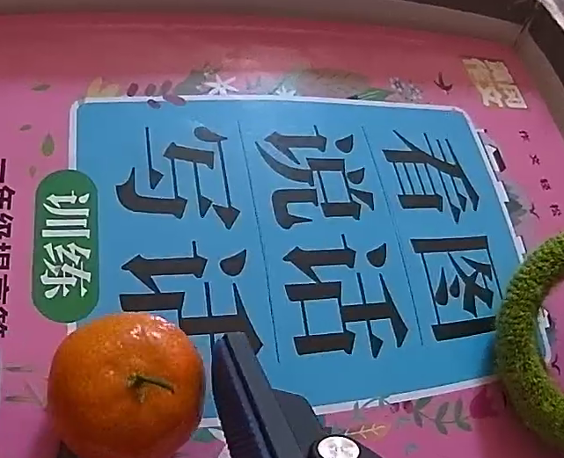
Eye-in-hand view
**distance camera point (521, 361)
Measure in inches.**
6

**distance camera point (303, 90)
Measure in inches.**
8

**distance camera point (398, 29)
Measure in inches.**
10

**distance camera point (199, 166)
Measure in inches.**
7

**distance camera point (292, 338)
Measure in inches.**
6

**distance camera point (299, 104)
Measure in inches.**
8

